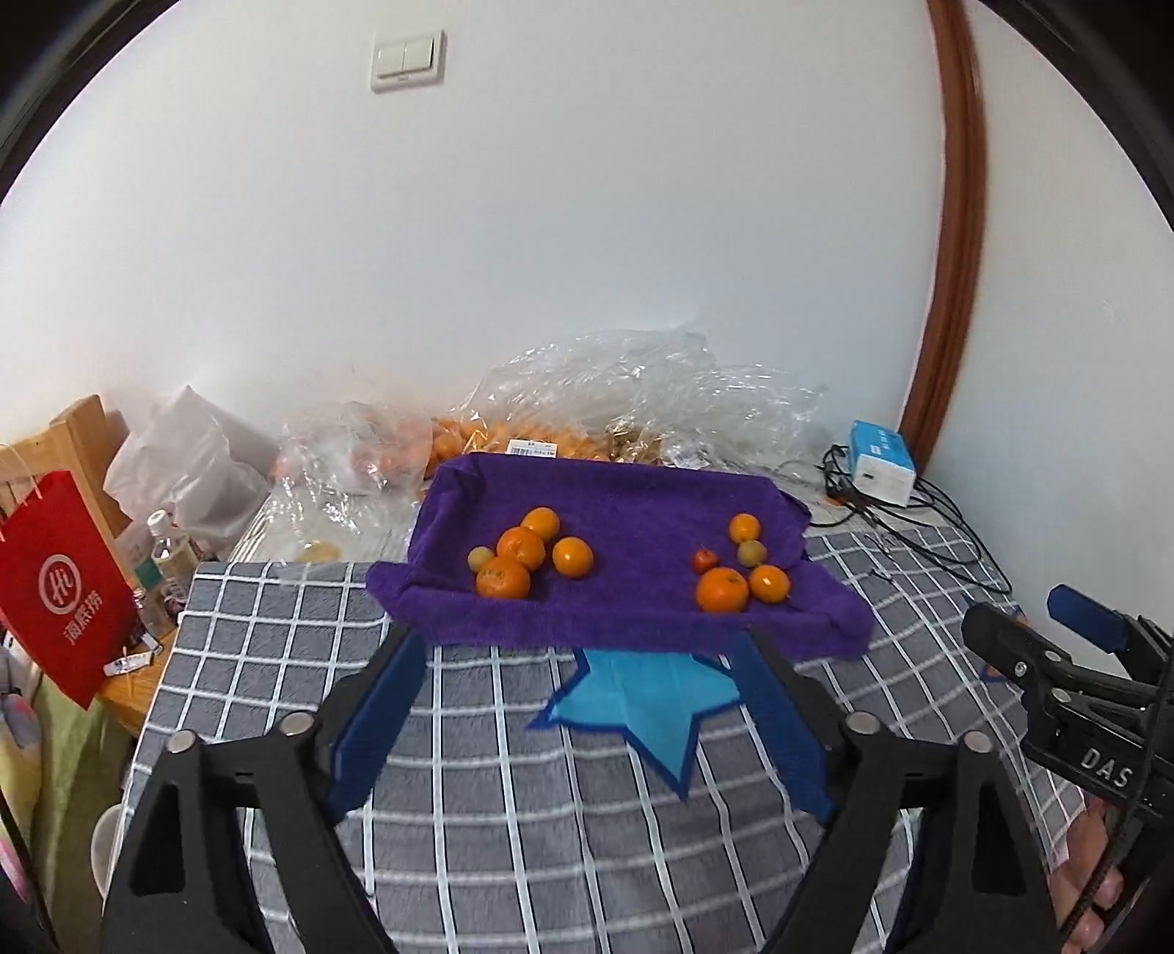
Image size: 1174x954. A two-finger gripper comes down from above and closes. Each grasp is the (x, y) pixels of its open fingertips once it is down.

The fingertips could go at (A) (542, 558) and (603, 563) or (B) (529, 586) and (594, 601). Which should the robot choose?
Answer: A

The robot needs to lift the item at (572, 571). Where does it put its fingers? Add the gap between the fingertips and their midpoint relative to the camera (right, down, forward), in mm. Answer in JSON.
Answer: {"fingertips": [[542, 558], [602, 571]], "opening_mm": 53, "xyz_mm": [-6, 47, 380]}

